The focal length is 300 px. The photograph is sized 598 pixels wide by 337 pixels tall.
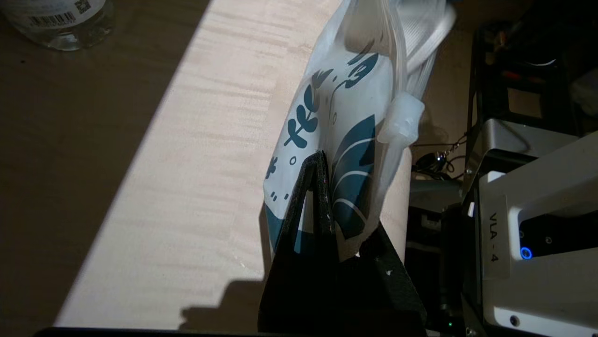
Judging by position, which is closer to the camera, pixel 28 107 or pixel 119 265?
pixel 119 265

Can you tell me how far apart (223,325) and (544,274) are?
30.7 cm

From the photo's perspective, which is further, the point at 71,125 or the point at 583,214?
the point at 583,214

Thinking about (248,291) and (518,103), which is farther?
(518,103)

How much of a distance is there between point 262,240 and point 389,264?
0.451 feet

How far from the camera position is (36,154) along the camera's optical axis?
0.200 m

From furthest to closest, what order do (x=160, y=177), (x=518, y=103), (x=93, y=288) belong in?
(x=518, y=103)
(x=160, y=177)
(x=93, y=288)

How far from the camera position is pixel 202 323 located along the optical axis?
0.178m

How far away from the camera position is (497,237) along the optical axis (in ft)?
1.215

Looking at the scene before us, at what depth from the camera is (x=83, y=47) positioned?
234mm

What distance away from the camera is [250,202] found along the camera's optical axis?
0.209 metres

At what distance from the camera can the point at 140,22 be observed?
25.2cm

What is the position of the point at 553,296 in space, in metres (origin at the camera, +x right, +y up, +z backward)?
(0.235, -0.116, -0.279)

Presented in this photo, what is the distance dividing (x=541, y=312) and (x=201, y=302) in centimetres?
34.9

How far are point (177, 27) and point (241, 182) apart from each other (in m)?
0.149

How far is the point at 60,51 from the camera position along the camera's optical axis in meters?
0.231

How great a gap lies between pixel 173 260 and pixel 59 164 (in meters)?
0.101

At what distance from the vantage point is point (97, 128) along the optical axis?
0.696ft

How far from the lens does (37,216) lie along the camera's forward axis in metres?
0.186

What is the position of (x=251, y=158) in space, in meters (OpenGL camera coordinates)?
(-0.036, 0.009, -0.221)

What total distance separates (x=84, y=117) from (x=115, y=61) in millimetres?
53

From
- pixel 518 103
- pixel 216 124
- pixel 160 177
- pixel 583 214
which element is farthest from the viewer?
pixel 518 103

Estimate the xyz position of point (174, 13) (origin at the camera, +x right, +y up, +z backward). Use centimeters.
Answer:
(-10.8, 13.6, -26.0)
